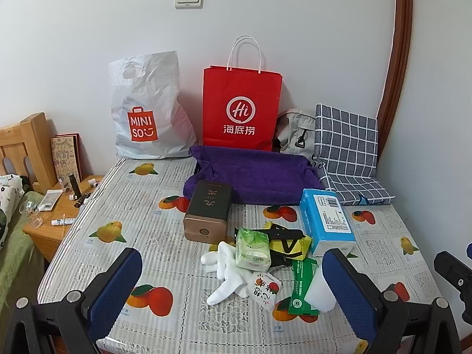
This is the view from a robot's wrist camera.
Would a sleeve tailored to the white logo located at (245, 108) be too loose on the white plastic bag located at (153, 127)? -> no
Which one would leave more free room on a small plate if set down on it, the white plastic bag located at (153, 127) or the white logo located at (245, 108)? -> the white logo
